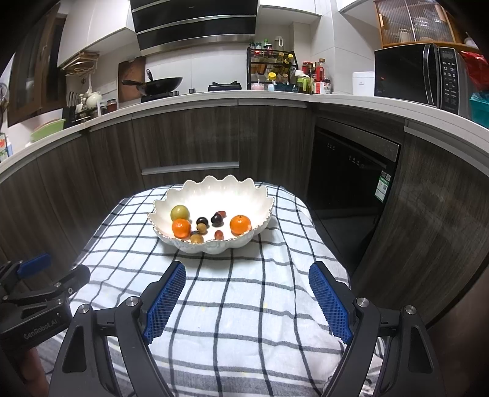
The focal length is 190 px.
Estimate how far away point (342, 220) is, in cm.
70.0
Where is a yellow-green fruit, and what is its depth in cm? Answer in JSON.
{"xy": [179, 211], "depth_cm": 41.4}
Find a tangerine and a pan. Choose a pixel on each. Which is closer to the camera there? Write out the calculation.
Tangerine: at (240, 223), depth ≈ 39.3 cm
Pan: at (160, 86), depth ≈ 89.2 cm
Depths: 39.3 < 89.2
Closer: tangerine
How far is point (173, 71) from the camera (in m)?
1.09
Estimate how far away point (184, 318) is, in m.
0.24
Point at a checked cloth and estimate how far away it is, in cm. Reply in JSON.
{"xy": [247, 328], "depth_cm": 23.1}
